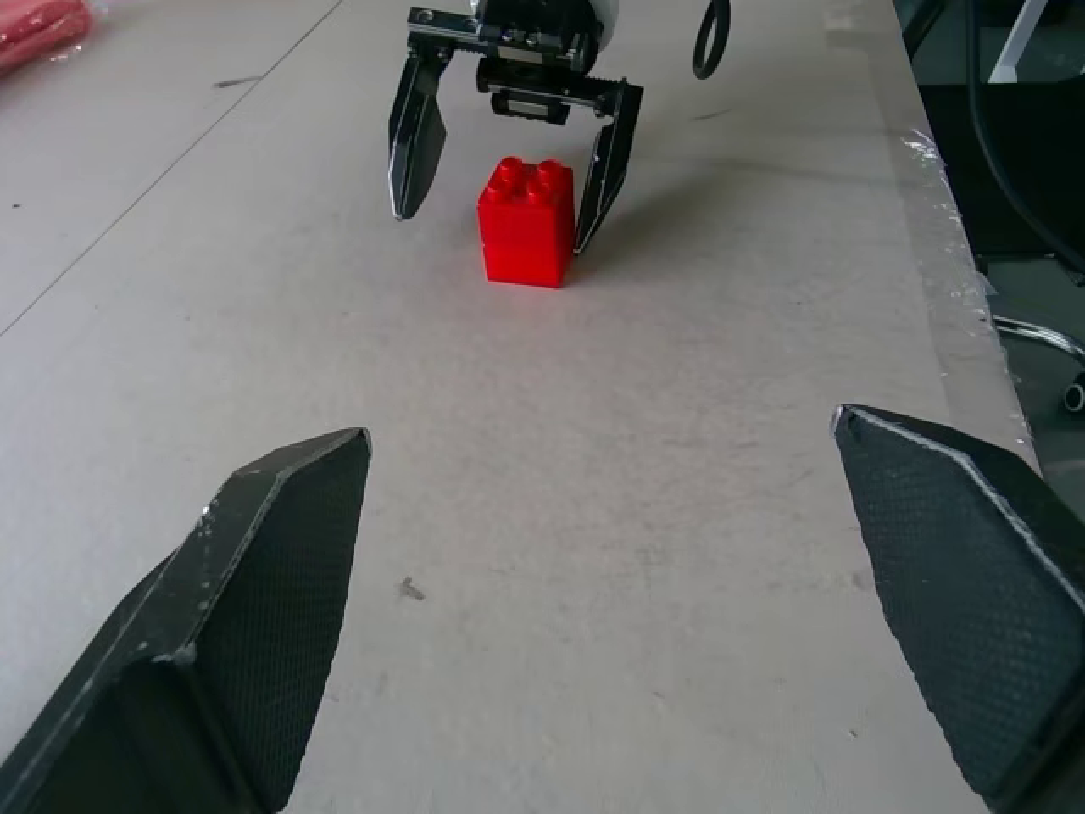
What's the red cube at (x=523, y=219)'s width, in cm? 3.7cm
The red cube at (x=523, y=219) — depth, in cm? 24.6cm
